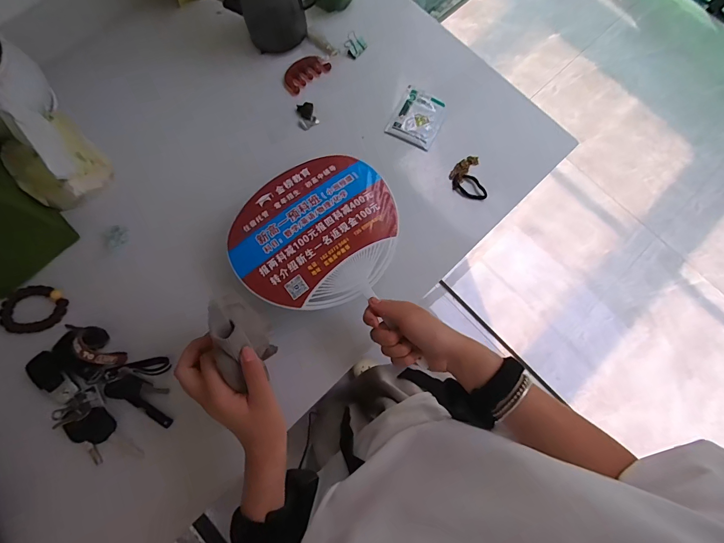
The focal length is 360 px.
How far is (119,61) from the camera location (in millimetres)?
610

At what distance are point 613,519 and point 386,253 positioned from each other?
12.71 inches

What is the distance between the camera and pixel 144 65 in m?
0.631

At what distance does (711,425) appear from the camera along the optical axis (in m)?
1.343

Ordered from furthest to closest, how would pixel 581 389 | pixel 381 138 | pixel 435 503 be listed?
pixel 581 389
pixel 381 138
pixel 435 503

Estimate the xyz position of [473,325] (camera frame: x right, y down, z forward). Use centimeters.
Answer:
(43.1, 20.9, 141.2)

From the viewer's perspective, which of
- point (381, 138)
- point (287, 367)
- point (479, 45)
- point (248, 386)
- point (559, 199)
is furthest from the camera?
point (479, 45)

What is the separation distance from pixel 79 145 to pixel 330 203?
37.5cm

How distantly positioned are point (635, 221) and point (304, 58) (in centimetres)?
155.9

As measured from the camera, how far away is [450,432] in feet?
1.223

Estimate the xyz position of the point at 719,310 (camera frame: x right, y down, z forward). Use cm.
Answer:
(142.5, 15.6, 145.7)

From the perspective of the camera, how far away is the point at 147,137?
65.6 cm

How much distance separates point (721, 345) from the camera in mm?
1427

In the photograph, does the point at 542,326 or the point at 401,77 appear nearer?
the point at 401,77

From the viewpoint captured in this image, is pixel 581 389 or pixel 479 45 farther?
pixel 479 45

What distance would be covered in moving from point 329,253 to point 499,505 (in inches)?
12.27

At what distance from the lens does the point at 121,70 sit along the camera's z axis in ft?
2.014

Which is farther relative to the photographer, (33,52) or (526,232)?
(526,232)

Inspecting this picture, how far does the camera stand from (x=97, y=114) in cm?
60.2

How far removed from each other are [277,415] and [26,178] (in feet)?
1.660

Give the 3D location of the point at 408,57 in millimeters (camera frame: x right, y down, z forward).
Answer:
(80, -364, 620)

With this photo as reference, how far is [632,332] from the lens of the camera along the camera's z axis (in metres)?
1.420

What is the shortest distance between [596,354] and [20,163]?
5.650ft
